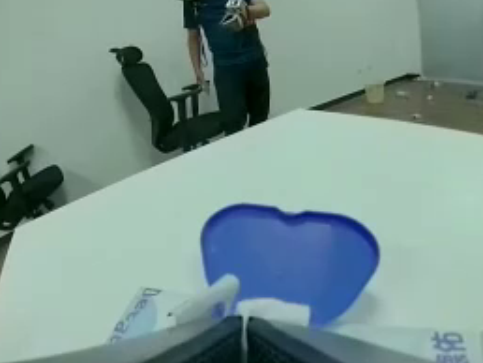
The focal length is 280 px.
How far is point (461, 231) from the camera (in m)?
0.180
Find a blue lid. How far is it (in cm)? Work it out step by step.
Position in the image: (319, 261)
Opposite edges: (203, 228), (366, 283)
Size in the image = sqrt((366 - 203)^2 + (283 - 228)^2) = 172 px
Real size: about 9.9 cm
Depth = focal length * real size / size in the image = 280 * 9.9 / 172 = 16.1 cm
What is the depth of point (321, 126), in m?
0.454
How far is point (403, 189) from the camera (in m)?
0.245
